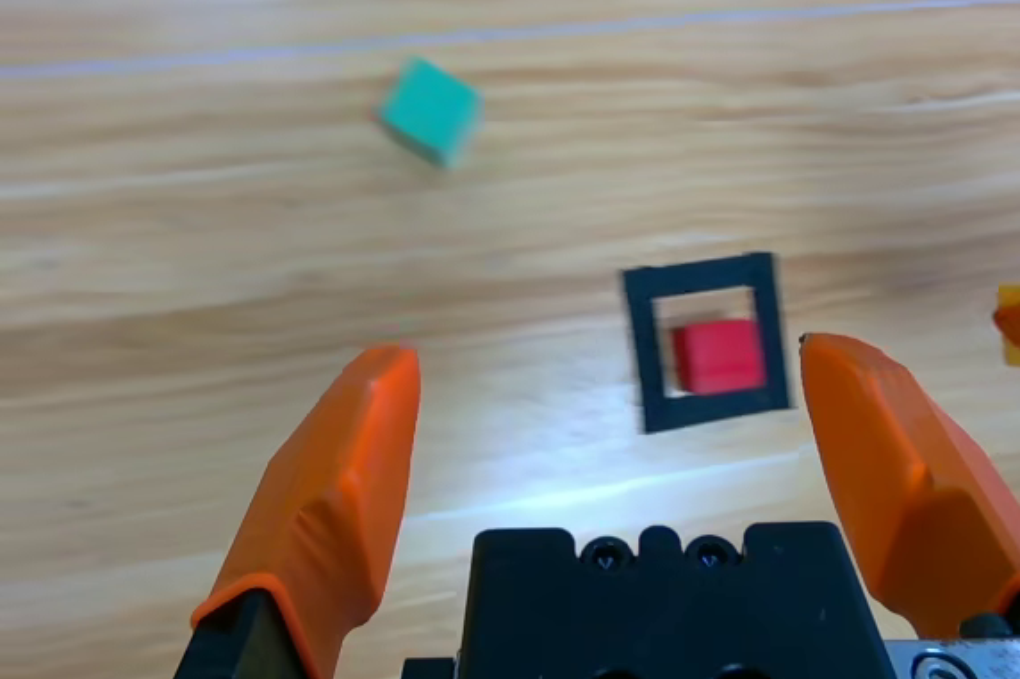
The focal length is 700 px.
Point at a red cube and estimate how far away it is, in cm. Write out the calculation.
Pixel: (719, 357)
Edge pixels: (713, 321), (723, 391)
Apparent span = sqrt((723 - 713)^2 + (391 - 321)^2) = 71 px
Actual span: about 4.2 cm
Distance = focal length * actual span / apparent span = 700 * 4.2 / 71 = 41.4 cm
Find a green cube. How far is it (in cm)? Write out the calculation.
Pixel: (430, 114)
Edge pixels: (395, 89), (469, 135)
Apparent span = sqrt((469 - 395)^2 + (135 - 89)^2) = 87 px
Actual span: about 4.6 cm
Distance = focal length * actual span / apparent span = 700 * 4.6 / 87 = 37.0 cm
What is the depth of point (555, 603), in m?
0.073
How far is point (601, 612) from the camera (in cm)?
7.2
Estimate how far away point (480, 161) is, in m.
0.427
